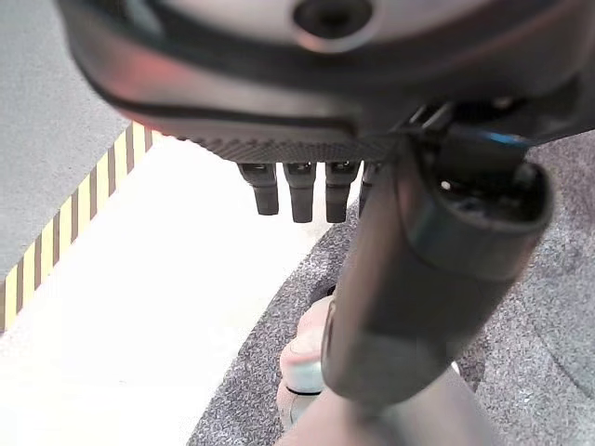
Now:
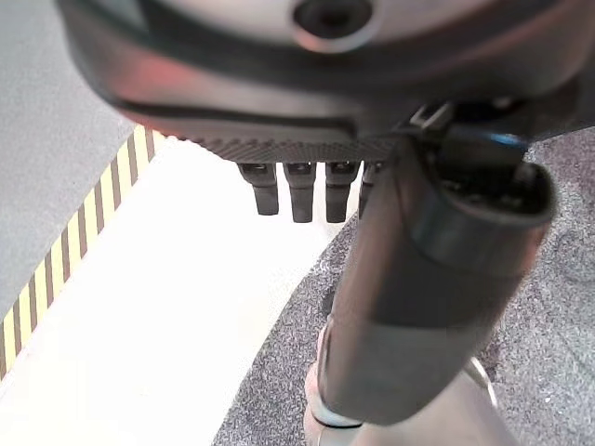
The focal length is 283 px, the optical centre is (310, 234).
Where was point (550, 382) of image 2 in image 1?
[530, 383]
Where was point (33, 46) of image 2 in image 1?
[38, 34]
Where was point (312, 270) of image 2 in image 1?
[302, 264]
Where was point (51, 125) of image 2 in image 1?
[51, 111]
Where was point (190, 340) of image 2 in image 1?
[176, 329]
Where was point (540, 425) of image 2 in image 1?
[518, 425]
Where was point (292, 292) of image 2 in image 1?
[282, 285]
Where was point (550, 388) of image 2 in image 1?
[530, 389]
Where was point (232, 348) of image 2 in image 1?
[218, 338]
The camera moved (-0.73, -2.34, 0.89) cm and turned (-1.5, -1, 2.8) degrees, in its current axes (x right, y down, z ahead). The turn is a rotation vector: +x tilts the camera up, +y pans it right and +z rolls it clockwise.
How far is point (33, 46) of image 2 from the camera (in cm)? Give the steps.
In image 1: (38, 34)
Lens distortion: small
Without the rotation = (38, 34) rotated by (1.5, 1, -2.8) degrees = (33, 40)
Parallax in y = 40 − 46 = -6 px, too small to triangulate
Depth ≈ 69.4 cm
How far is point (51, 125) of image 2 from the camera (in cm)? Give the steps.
In image 1: (51, 111)
Lens distortion: small
Without the rotation = (51, 111) rotated by (1.5, 1, -2.8) degrees = (51, 117)
Parallax in y = 117 − 125 = -8 px, too small to triangulate
Depth ≈ 65.7 cm
